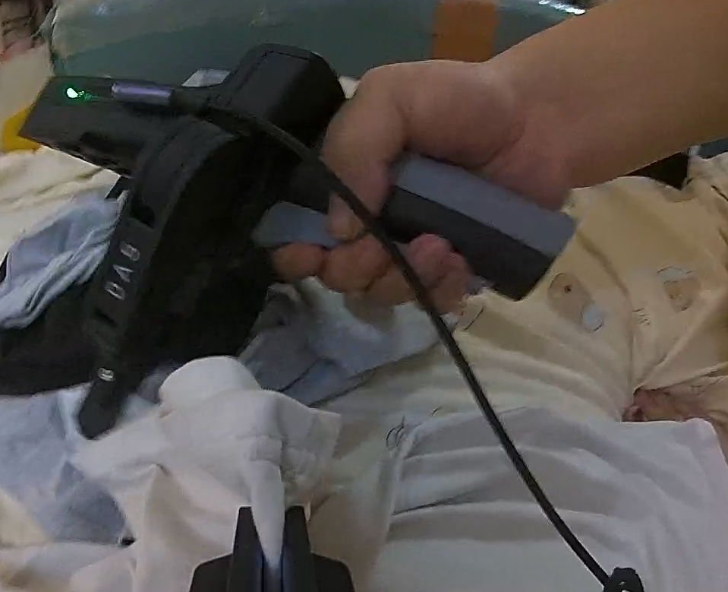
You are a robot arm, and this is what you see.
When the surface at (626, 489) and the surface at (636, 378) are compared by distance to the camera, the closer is the surface at (626, 489).
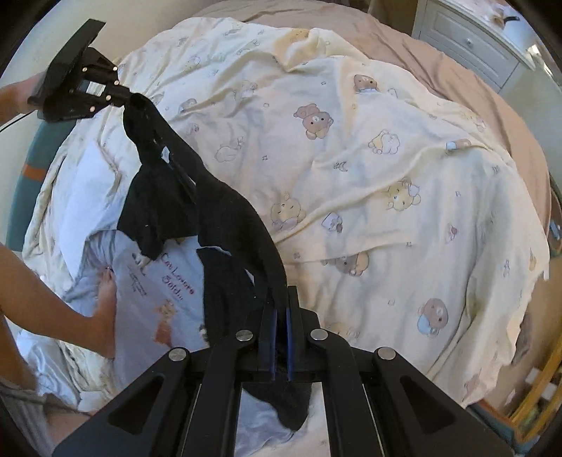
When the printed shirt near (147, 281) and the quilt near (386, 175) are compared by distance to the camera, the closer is the quilt.
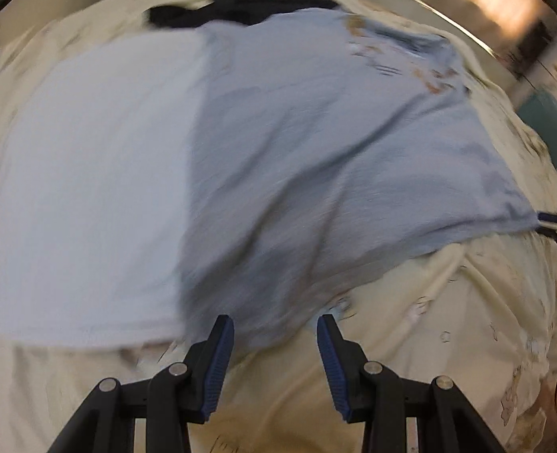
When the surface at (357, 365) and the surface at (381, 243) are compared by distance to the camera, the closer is the surface at (357, 365).
